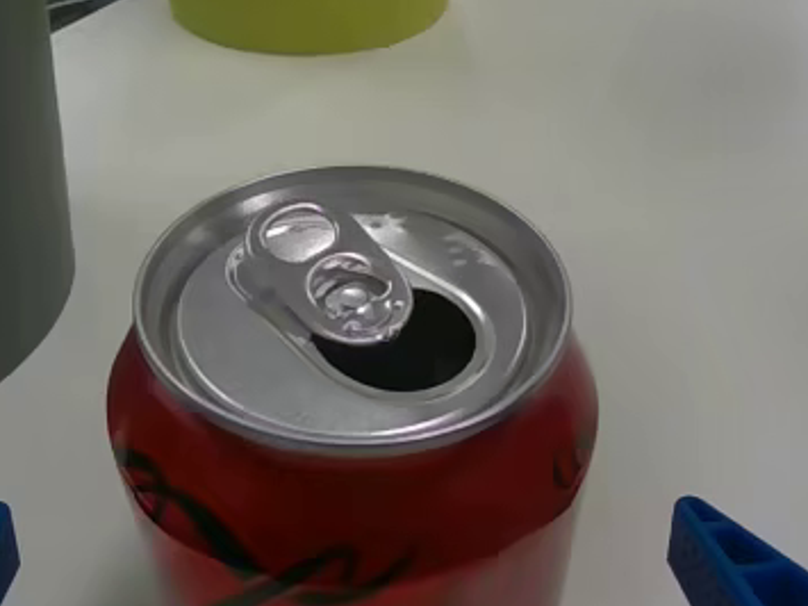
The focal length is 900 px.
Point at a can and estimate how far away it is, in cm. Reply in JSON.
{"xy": [353, 472], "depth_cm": 10.1}
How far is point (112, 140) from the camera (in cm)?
39.1
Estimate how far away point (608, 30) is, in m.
0.486
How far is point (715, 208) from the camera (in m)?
0.352
